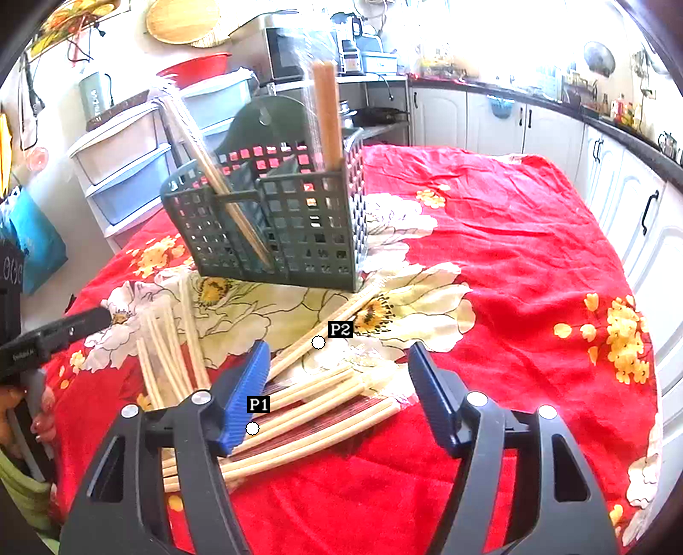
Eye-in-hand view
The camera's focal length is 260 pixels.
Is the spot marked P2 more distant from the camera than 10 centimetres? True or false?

true

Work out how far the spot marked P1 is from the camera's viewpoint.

13.7 centimetres from the camera.

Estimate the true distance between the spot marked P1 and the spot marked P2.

Looks like 7.6 centimetres.

